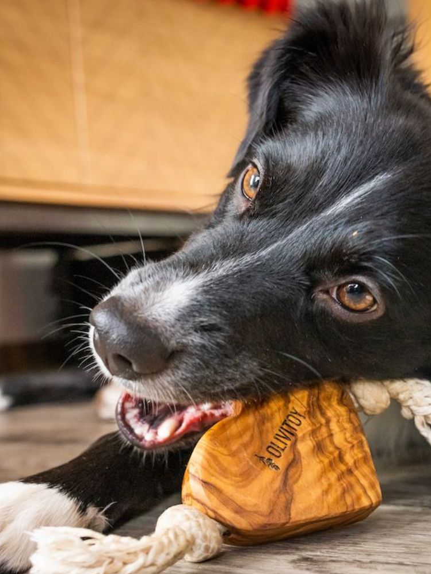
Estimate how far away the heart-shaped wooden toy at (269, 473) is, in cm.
35.3
